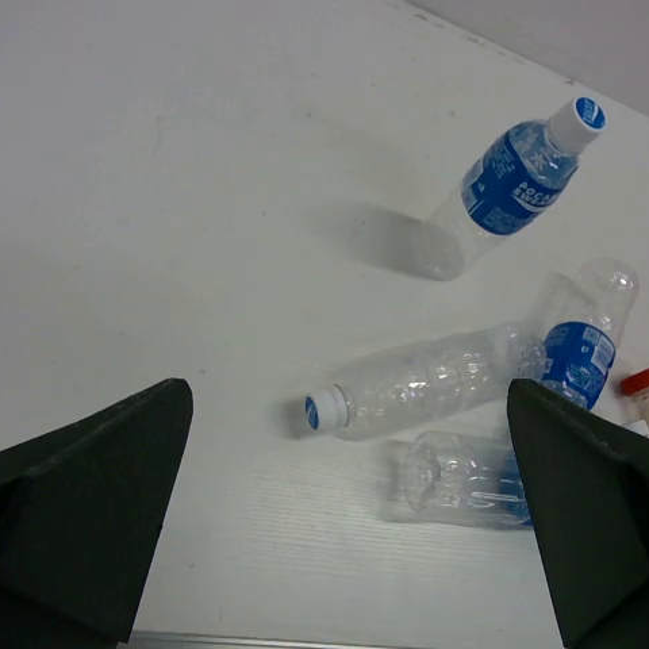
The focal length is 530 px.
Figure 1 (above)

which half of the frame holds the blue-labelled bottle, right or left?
Right.
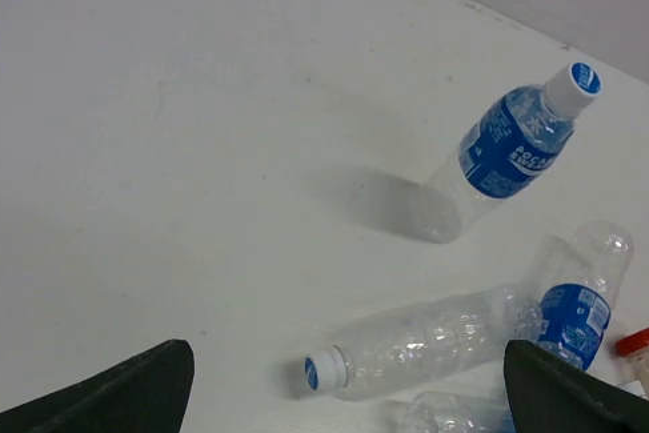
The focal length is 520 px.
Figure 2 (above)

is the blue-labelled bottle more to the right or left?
Right.
